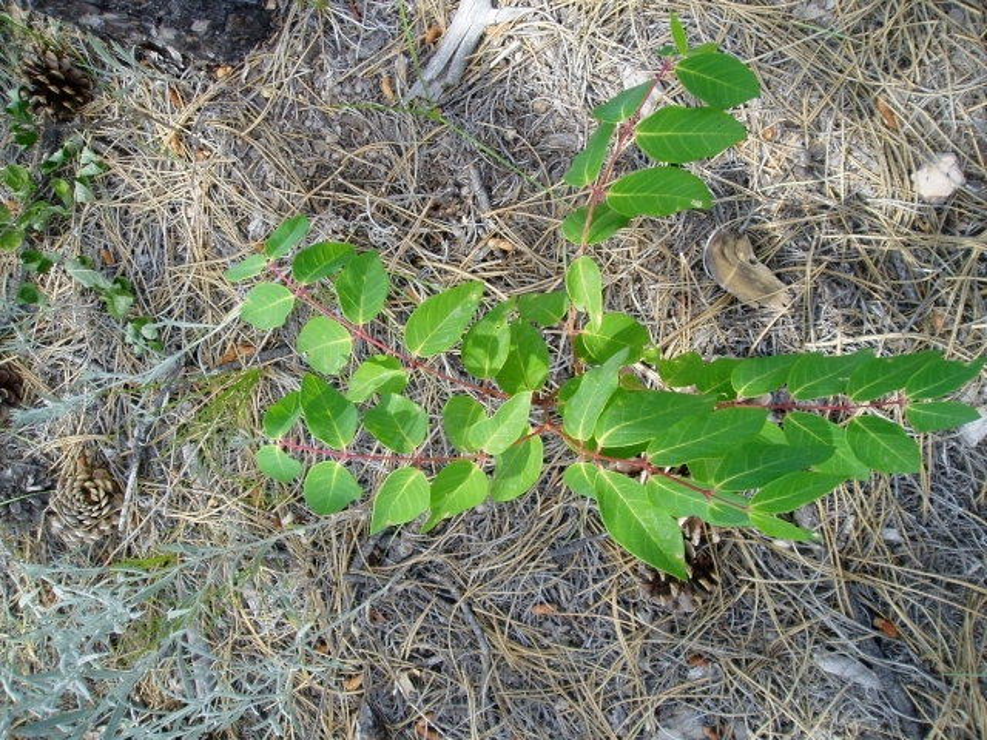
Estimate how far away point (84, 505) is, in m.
0.832
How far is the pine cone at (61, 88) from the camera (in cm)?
83.1
